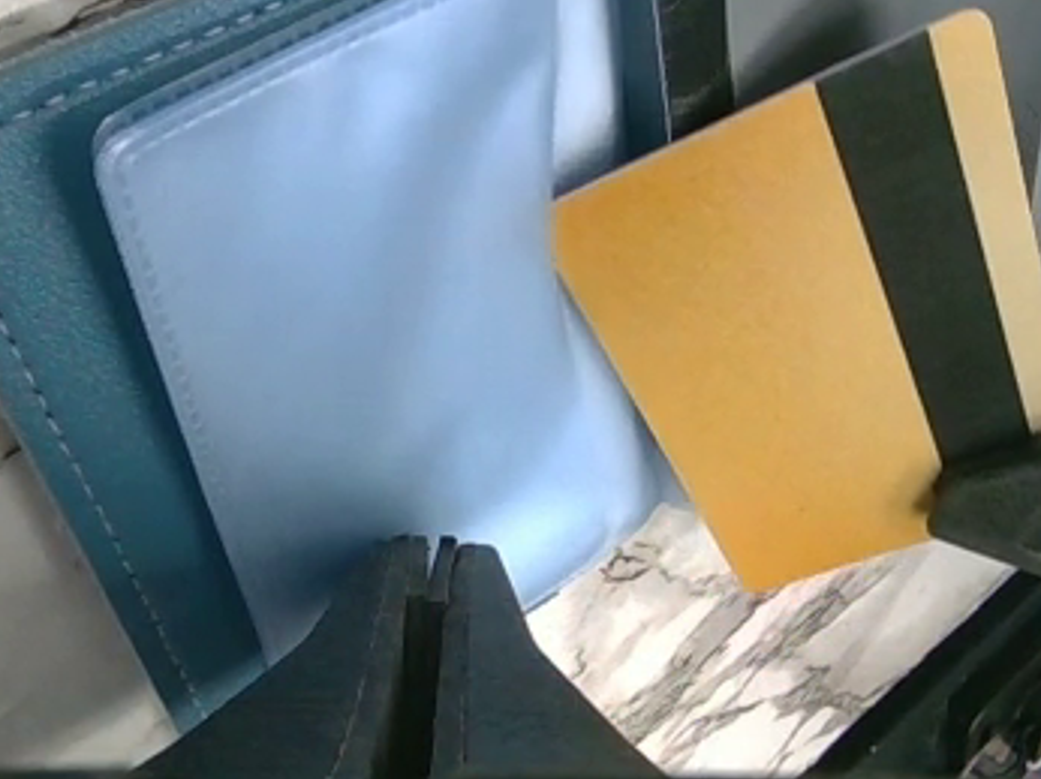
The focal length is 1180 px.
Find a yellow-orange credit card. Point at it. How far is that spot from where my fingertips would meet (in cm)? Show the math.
Where the fingertips would meet: at (434, 570), depth ≈ 14.9 cm
Yellow-orange credit card: at (810, 284), depth ≈ 14.7 cm
Forward = object depth − fingertip depth = 14.7 − 14.9 = -0.2 cm
Right of the fingertips ≈ 4.7 cm
Down from the fingertips ≈ -3.6 cm
Distance = √(forward² + right² + down²) = √((-0.2)² + 4.7² + (-3.6)²) = 5.9 cm
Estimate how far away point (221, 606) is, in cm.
13.6
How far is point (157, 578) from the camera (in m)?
0.129
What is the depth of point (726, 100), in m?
0.132
